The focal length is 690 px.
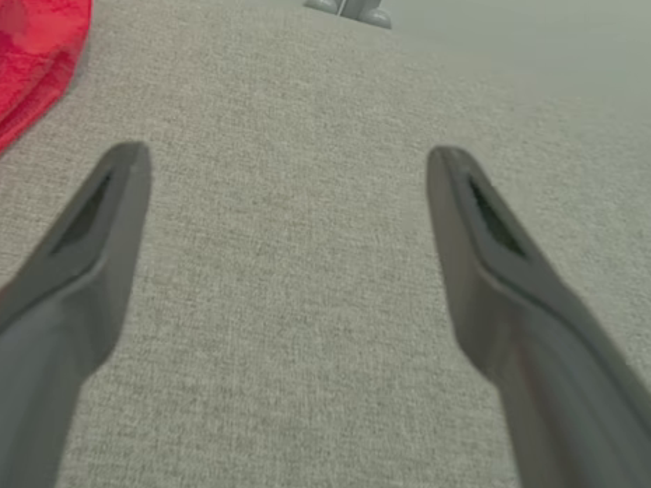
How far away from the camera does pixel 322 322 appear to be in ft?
0.815

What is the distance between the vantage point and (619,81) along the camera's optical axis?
879 millimetres

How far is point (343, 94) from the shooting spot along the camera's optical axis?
0.355m

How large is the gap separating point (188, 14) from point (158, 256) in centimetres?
18.8

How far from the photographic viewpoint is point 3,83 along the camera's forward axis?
0.787ft

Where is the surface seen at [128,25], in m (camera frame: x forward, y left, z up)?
(0.339, 0.103, 0.114)

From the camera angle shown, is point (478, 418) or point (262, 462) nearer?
point (262, 462)

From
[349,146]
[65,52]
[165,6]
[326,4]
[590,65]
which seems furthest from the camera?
[590,65]

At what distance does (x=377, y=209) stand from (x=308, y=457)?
117 mm

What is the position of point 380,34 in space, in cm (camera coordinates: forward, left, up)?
(44.4, -3.7, 13.9)

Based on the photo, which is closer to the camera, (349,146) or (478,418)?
(478,418)

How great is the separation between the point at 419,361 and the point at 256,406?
2.49 inches

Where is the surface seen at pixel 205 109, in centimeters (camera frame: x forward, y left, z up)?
(30.6, 5.5, 6.1)

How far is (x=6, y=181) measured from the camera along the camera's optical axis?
24.1 cm

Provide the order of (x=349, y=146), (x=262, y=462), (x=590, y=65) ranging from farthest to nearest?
(x=590, y=65)
(x=349, y=146)
(x=262, y=462)

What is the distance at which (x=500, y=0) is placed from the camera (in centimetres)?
78.6

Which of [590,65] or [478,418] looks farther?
[590,65]

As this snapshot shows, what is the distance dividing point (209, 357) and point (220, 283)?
1.17 inches

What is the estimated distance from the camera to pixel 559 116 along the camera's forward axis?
42.5cm

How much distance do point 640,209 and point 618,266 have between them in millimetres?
59

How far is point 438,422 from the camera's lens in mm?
239

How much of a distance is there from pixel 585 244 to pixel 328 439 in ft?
0.561

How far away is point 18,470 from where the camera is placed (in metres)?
0.066
